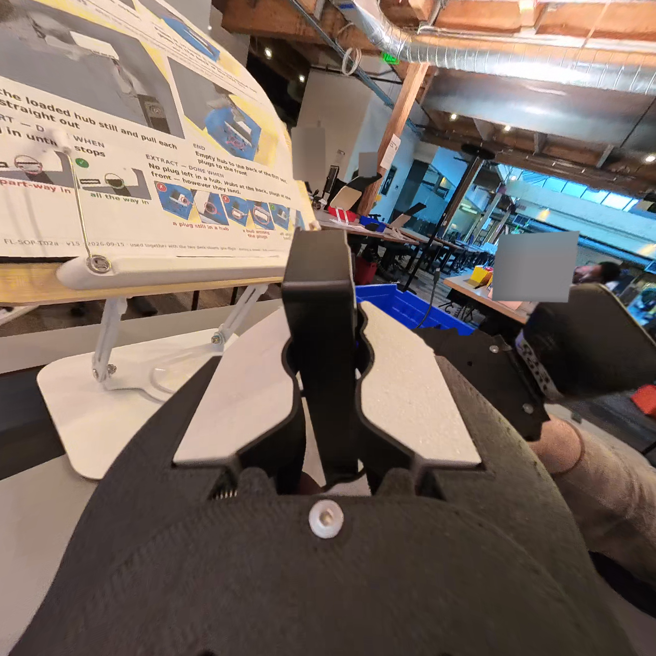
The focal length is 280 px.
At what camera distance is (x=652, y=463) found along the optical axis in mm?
2205

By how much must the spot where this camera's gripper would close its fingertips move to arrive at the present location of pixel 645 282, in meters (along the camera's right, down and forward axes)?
(5.455, -0.768, 4.590)

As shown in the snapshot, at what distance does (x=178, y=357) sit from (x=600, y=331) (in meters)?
0.387

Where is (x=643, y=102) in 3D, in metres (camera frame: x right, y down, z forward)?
(3.195, -2.279, 2.784)

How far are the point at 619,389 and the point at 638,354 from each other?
0.014 m

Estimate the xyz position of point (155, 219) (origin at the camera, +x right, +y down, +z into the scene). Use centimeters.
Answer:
(-12.9, -8.1, 20.6)

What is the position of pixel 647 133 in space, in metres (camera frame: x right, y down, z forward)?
(3.292, -2.001, 2.835)

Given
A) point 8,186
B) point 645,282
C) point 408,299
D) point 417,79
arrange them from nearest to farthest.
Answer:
1. point 8,186
2. point 408,299
3. point 417,79
4. point 645,282

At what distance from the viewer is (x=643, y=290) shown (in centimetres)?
470.5

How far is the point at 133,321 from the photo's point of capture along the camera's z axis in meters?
0.395

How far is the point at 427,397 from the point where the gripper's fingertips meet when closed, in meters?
0.077

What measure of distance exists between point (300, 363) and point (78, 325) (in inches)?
72.16

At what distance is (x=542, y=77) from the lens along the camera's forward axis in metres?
2.816

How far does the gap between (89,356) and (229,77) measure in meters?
0.352

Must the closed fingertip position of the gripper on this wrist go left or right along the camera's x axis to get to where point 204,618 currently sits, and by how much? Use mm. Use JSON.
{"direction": "left", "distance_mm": 18}

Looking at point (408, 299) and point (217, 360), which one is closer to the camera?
point (217, 360)

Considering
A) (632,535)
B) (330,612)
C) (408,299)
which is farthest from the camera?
(408,299)

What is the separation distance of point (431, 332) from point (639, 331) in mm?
107

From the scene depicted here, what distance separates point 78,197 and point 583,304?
0.277 metres

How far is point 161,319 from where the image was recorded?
1.373 ft

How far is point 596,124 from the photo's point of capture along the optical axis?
3.026 m

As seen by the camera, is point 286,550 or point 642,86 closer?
point 286,550

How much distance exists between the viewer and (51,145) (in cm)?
16.9

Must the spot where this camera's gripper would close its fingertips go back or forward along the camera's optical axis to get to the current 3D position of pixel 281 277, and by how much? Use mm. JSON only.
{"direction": "forward", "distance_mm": 162}

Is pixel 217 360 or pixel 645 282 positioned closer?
pixel 217 360

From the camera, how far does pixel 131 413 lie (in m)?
0.276

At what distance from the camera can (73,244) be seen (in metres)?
0.165
